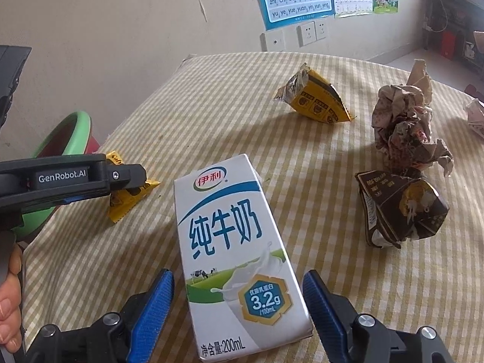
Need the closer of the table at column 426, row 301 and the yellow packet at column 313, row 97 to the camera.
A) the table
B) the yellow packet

A

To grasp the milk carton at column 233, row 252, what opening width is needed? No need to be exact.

5 centimetres.

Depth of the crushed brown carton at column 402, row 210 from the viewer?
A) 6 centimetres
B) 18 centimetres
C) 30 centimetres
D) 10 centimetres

D

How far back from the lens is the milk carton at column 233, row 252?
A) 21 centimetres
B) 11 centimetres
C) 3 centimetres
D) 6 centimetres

B

